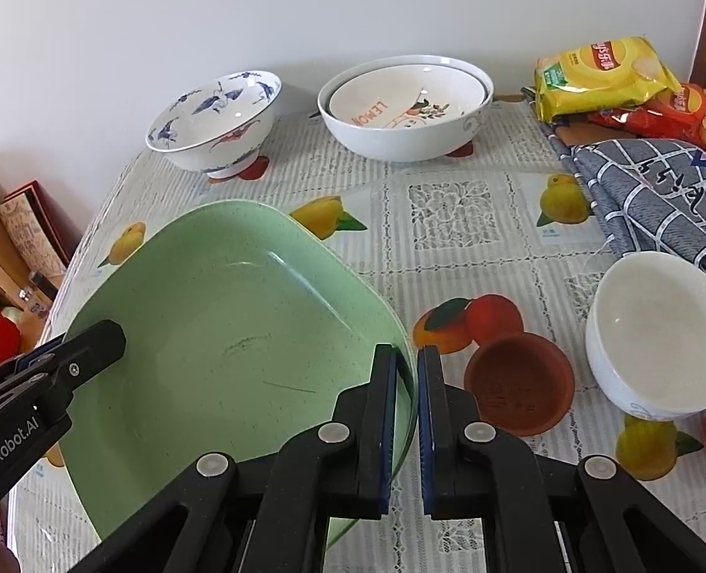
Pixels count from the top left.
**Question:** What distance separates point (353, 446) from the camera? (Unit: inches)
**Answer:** 3.1 in, roughly.

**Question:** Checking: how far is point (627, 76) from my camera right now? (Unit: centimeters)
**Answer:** I'd say 30.9 cm.

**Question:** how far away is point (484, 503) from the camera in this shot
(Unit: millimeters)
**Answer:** Point (484, 503) sits about 65 mm away.

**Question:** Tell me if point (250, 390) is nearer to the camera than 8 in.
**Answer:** Yes

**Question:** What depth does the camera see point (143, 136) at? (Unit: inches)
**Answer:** It's about 21.6 in away.

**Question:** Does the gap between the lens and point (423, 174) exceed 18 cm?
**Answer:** Yes

